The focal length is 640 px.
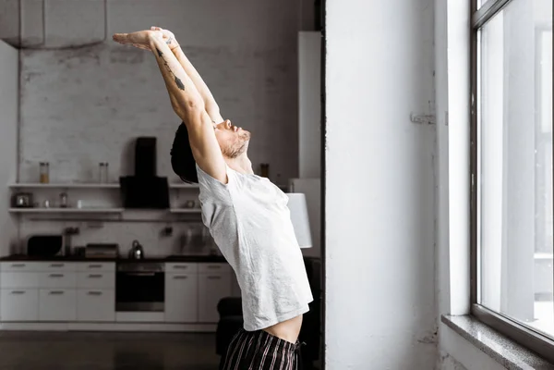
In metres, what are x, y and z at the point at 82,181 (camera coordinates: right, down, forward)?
(-2.52, -0.04, 8.31)

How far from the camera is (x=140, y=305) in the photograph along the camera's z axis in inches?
297

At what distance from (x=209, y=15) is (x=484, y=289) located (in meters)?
6.00

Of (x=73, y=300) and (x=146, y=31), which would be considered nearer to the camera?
(x=146, y=31)

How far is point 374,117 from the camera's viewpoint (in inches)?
141

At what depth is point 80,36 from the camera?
834cm

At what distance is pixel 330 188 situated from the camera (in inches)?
140

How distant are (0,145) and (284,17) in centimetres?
391

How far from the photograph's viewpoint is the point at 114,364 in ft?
19.7

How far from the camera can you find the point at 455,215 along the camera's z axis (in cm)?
341

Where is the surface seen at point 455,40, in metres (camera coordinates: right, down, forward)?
(0.96, -0.77, 3.43)

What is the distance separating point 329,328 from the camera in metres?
3.56

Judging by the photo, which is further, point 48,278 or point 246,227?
point 48,278

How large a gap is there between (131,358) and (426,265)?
12.1 ft

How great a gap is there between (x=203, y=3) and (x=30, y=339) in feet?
15.1

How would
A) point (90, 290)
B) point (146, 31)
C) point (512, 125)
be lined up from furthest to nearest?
point (90, 290) > point (512, 125) > point (146, 31)

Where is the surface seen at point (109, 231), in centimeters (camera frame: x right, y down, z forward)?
(-216, 60, 826)

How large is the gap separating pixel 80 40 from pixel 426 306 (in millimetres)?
6374

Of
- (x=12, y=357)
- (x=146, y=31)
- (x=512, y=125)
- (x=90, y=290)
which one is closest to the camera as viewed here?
(x=146, y=31)

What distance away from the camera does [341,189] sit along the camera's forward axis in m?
3.56

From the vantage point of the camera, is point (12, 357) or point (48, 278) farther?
point (48, 278)

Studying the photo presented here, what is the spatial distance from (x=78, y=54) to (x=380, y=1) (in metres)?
5.72

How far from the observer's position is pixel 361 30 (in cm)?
359
